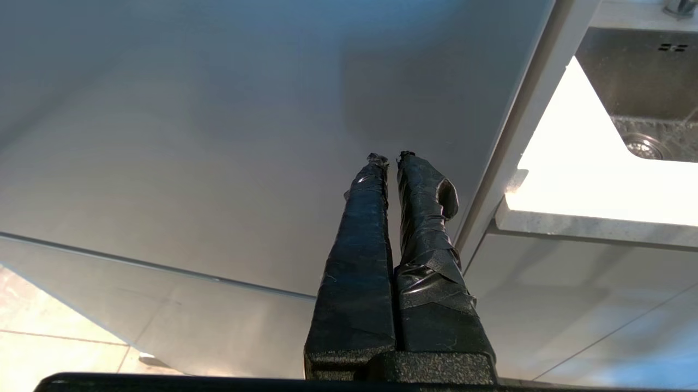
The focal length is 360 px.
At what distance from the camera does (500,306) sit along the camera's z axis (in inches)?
24.58

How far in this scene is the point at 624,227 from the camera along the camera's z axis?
0.394 meters

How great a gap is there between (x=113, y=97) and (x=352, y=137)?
14.6cm

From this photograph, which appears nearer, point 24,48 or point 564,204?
point 24,48

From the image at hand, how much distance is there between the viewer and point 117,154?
0.843ft

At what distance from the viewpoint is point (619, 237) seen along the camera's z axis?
409 mm

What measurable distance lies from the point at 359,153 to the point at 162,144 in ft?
0.442

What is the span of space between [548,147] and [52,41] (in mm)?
488

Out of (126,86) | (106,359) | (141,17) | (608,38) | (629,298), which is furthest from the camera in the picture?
(106,359)

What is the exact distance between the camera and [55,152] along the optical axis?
270 millimetres

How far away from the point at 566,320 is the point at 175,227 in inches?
26.28

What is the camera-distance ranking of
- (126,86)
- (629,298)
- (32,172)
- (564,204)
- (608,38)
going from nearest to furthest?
(126,86), (32,172), (564,204), (629,298), (608,38)

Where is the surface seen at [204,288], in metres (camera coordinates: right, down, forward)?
(-0.184, 0.109, 0.448)

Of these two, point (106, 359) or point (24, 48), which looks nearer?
point (24, 48)

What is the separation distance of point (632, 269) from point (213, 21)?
1.883ft

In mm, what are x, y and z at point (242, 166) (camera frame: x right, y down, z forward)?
(-74, -24, 241)

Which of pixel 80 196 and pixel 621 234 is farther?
pixel 621 234

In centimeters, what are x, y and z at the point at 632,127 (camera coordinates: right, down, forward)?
(64.0, -17.1, 80.3)

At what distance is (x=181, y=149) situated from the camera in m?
0.239

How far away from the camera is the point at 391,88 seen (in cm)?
17.7

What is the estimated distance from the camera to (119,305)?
23.23 inches

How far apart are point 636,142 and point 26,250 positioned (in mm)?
1117

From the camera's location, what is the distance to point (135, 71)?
193mm
